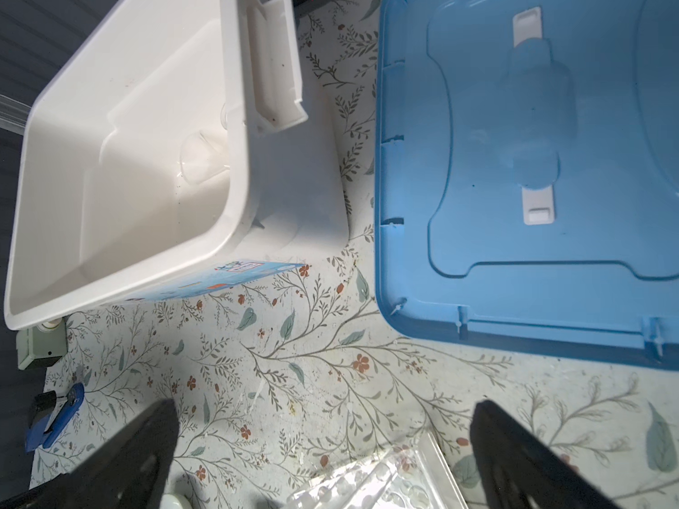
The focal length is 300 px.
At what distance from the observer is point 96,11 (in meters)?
0.405

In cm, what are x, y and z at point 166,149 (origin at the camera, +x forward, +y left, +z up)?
(40.4, 24.0, 13.7)

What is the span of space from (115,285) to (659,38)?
386mm

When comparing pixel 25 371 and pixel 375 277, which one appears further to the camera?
pixel 25 371

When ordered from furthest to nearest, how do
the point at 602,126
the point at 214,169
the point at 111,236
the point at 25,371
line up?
1. the point at 25,371
2. the point at 214,169
3. the point at 111,236
4. the point at 602,126

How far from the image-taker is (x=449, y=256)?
0.841ft

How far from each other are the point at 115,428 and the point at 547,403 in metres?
0.563

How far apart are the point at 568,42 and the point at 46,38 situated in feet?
2.255

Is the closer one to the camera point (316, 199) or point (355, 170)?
point (316, 199)

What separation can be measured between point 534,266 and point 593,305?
40 millimetres

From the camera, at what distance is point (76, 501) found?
5.7 cm

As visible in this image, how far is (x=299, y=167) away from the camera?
0.216 meters

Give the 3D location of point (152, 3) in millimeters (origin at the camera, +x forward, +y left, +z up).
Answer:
(238, 156, 196)

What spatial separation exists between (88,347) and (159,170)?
343 mm

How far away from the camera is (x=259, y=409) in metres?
0.335

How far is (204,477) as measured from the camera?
0.360 meters

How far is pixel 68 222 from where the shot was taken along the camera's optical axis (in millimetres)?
328

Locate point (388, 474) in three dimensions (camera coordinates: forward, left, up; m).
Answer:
(0.262, -0.040, -0.172)

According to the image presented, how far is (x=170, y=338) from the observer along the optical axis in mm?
421

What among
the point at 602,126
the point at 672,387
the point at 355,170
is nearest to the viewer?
the point at 672,387

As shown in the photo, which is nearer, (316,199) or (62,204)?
(316,199)

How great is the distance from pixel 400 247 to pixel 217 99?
26.0 centimetres

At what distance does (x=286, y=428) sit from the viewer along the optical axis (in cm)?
31.6
